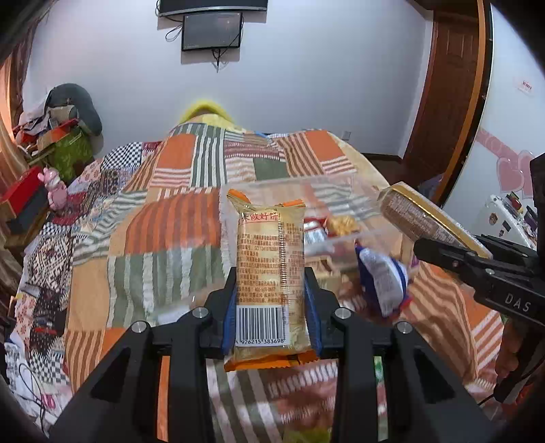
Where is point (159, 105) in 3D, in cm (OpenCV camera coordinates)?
(-83.6, -83.6, 119.3)

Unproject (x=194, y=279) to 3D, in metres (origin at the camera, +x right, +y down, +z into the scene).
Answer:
(-0.110, 0.082, 0.268)

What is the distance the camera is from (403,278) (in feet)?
0.713

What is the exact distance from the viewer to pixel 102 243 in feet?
0.900

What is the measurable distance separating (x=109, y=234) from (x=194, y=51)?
4.607 ft

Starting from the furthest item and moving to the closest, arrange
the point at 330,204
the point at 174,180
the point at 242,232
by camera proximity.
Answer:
the point at 174,180 > the point at 330,204 > the point at 242,232

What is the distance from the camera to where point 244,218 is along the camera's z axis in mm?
108

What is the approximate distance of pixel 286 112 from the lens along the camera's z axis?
60.12 inches

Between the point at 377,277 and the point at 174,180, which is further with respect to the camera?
the point at 174,180

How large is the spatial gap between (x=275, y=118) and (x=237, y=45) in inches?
26.91

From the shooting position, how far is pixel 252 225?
107mm

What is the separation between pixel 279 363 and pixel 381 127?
2.305 meters

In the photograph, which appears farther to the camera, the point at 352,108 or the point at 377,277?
the point at 352,108

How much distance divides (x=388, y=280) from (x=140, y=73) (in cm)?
171.1

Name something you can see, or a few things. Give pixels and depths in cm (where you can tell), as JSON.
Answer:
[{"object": "orange biscuit packet", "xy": [268, 272], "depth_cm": 10.0}, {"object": "wooden door", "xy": [449, 89]}, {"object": "clear plastic bin", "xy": [326, 204]}, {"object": "patchwork blanket", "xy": [177, 211], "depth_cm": 34.2}, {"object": "pink toy", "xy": [55, 187]}]

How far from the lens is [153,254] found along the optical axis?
0.930 feet

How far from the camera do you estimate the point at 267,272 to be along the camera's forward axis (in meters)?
0.100

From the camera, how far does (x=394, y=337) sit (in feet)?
0.198
